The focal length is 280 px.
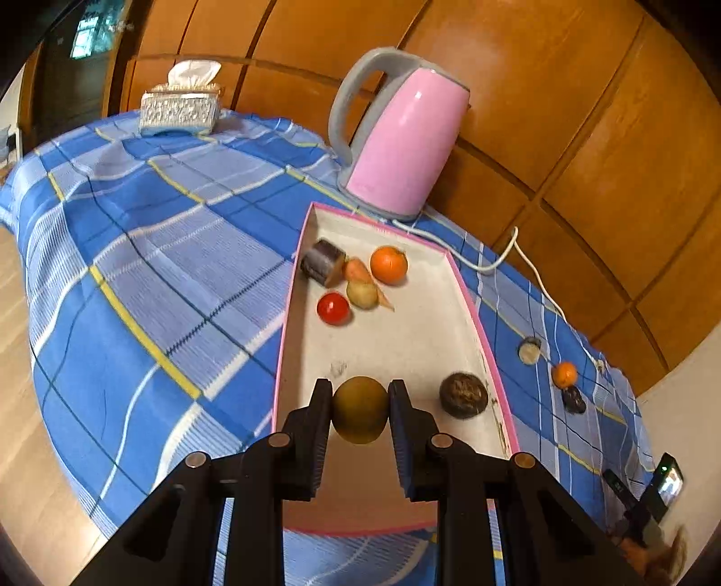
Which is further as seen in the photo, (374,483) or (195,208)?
(195,208)

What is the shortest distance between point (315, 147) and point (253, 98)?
29.0cm

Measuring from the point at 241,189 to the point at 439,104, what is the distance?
0.933ft

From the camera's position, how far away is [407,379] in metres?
0.222

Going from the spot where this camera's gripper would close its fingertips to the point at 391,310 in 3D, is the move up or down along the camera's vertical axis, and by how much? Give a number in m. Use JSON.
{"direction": "up", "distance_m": 0.038}

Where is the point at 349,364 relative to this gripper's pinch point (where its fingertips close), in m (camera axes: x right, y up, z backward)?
(-0.007, -0.004, -0.078)

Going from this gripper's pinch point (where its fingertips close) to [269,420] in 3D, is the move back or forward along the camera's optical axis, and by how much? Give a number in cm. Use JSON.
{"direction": "forward", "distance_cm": 2.7}

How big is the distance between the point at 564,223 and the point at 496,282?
0.233 metres

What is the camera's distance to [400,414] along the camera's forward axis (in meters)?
0.091

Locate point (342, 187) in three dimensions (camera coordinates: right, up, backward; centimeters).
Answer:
(-2.4, 19.0, -38.7)

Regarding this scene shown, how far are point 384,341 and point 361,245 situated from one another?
133 mm

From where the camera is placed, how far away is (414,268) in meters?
0.337

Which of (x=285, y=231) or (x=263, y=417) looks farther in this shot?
(x=285, y=231)

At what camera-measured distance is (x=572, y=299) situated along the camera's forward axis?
0.510 m

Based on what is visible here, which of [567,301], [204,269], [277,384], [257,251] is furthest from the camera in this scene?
[567,301]

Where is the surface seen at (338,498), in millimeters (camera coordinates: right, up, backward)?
(-12, -112, -141)

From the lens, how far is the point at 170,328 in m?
0.165

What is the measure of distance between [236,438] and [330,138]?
1.194 feet

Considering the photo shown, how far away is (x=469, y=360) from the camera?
0.260m

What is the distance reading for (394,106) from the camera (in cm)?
28.3

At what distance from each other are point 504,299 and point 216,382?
0.420m

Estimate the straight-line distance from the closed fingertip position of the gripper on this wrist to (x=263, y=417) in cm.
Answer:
7.1

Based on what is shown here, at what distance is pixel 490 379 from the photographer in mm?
232

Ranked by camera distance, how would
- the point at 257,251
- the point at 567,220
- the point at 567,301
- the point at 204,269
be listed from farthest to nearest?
the point at 567,301 → the point at 567,220 → the point at 257,251 → the point at 204,269

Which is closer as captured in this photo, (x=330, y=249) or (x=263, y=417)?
(x=263, y=417)

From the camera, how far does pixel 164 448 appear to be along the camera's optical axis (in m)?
0.128

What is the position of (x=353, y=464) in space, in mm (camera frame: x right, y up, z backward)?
(-3, -97, -159)
